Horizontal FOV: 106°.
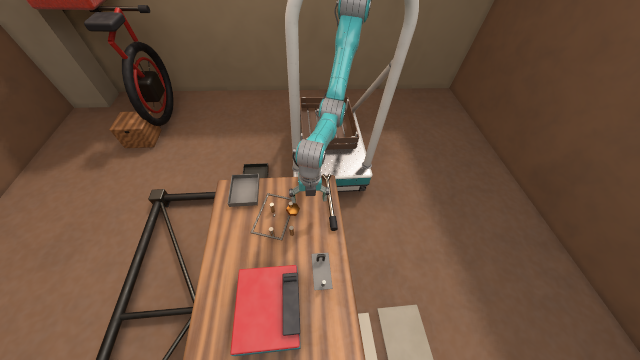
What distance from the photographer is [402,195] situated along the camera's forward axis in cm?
198.0

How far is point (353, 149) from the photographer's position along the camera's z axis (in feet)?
6.339

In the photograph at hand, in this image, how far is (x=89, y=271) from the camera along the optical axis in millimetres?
1517

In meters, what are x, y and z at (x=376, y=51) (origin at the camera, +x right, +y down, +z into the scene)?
(0.586, -1.334, 2.544)

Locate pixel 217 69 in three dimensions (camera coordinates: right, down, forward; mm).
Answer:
(-1061, -1144, 2537)

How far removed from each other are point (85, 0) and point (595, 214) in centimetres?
363.5

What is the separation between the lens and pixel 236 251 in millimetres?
847

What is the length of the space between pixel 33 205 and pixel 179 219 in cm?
106.5

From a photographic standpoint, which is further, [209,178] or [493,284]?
[209,178]

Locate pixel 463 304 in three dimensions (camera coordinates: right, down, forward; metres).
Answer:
(0.881, 0.765, 1.506)

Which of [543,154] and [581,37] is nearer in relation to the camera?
[581,37]

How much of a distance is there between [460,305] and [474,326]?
0.119 meters

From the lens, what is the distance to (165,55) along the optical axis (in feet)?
7.811

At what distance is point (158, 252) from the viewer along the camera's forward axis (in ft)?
5.276

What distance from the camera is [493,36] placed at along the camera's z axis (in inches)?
90.52

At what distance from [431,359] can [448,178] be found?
1.358m

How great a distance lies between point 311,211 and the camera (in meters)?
0.957

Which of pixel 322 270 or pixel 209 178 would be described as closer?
pixel 322 270

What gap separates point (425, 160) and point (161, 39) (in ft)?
8.767

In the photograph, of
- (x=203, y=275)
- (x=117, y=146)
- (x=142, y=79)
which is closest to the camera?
(x=203, y=275)

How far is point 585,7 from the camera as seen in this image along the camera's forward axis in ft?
5.173

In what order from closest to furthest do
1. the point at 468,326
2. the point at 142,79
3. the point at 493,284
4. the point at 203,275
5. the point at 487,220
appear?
the point at 203,275 < the point at 468,326 < the point at 493,284 < the point at 487,220 < the point at 142,79

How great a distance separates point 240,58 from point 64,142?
1725 millimetres
